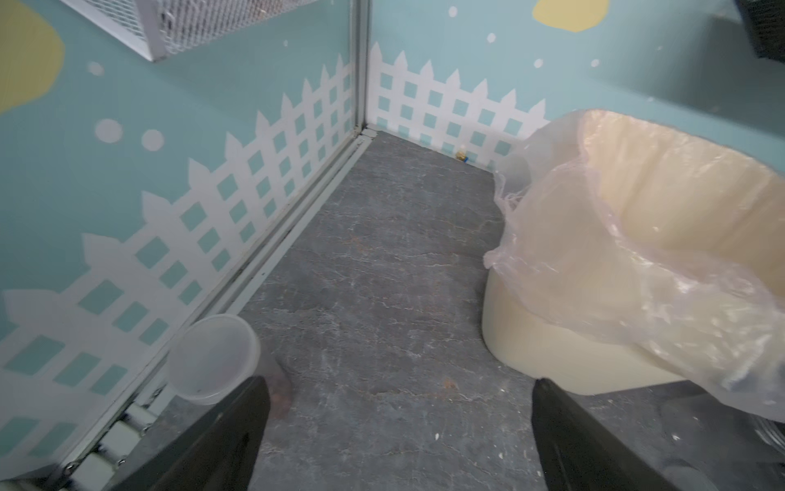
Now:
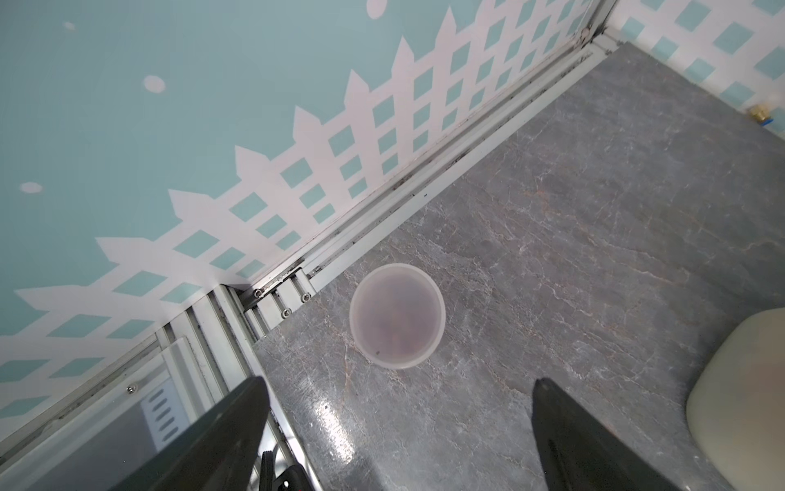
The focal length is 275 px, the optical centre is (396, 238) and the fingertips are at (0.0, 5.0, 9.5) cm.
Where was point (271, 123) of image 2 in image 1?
[51, 256]
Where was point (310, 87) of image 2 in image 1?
[96, 213]
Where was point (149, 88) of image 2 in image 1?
out of view
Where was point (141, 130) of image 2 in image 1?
out of view
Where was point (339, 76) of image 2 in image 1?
[130, 198]
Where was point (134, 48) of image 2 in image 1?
out of view
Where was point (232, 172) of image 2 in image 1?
[4, 322]
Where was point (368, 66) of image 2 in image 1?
[162, 184]
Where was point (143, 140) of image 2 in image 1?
out of view
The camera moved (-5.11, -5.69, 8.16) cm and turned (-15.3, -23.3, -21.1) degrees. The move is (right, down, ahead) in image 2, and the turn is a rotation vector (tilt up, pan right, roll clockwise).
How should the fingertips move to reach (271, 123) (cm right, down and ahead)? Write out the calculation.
Same point in image 1: (51, 256)
Lens distortion: small, but non-square pixels can throw off triangulation
Depth ~ 23.7 cm
Right of the camera ~ -10.8 cm
Down from the camera ~ -9.3 cm
From the fingertips = (right, down, depth) - fingertips = (-10.8, -9.3, 23.7) - (0.0, 5.0, 9.5) = (-10.8, -14.3, 14.2) cm
Between the fingers? no
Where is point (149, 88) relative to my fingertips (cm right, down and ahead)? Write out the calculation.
Same point in image 1: out of view, so can't triangulate
Depth ~ 16.8 cm
Right of the camera ~ -15.2 cm
Down from the camera ~ -8.6 cm
From the fingertips = (right, down, depth) - fingertips = (-15.2, -8.6, 16.8) - (0.0, 5.0, 9.5) = (-15.2, -13.6, 7.3) cm
Between the fingers? no
